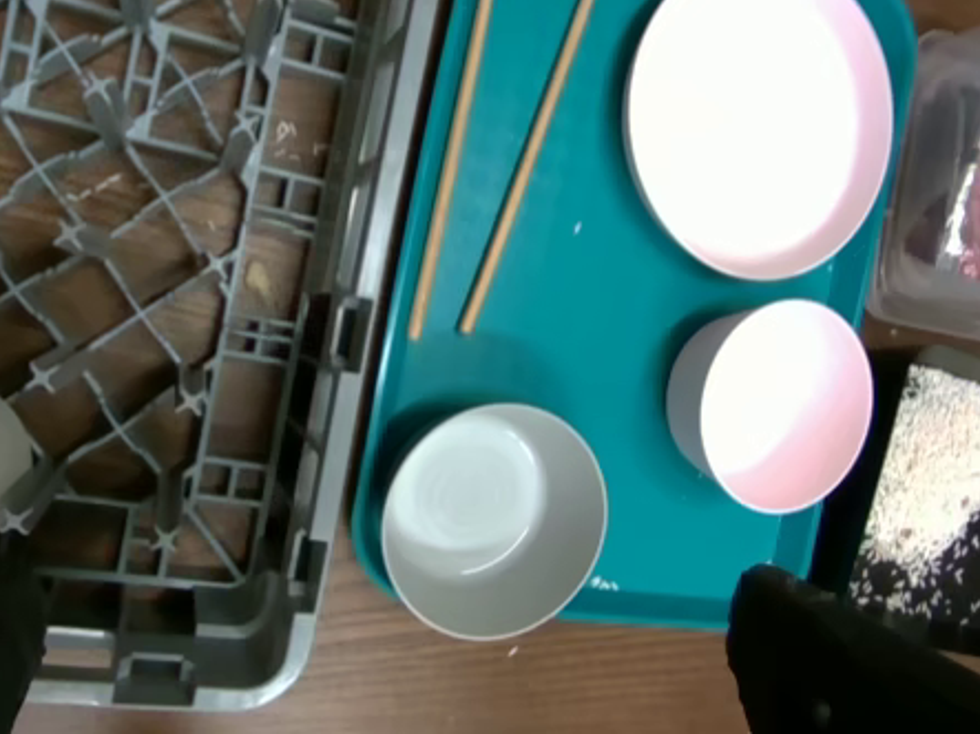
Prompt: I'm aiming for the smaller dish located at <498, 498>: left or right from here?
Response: right

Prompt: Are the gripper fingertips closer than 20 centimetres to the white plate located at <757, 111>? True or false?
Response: false

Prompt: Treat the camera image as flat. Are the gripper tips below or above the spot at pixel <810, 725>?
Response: above

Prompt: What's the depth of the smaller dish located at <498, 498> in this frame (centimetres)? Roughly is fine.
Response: 40

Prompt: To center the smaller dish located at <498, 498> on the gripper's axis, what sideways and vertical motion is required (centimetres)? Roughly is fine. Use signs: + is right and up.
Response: 6, -18

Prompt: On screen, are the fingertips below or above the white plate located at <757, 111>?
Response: below

